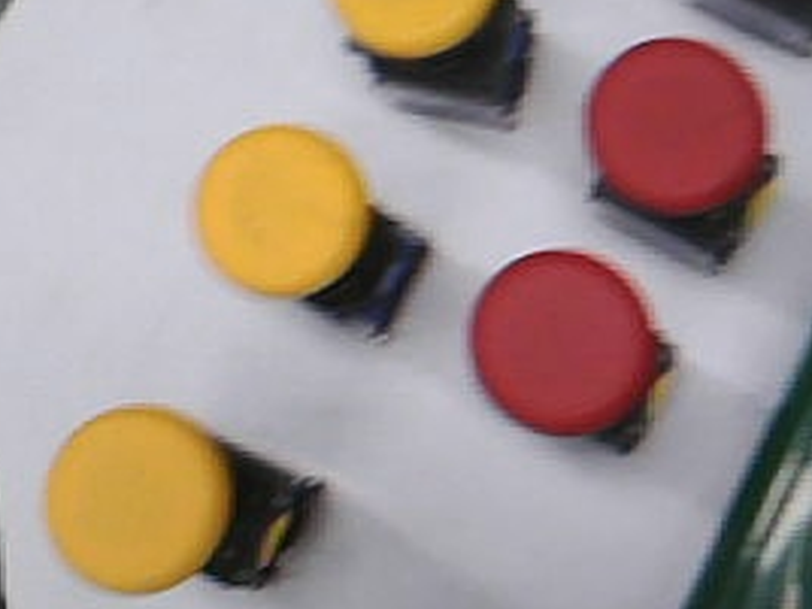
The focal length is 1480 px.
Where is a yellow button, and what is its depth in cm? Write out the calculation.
Location: (140, 486)
Opposite edges: (46, 499), (231, 499)
Span in the image = 231 − 46 = 185 px
Physical span ≈ 3.7 cm
Depth = focal length × physical span ÷ span in the image = 1480 × 3.7 ÷ 185 = 29.6 cm
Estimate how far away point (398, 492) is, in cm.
36.7
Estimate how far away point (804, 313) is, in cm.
36.6
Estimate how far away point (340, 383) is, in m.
0.375
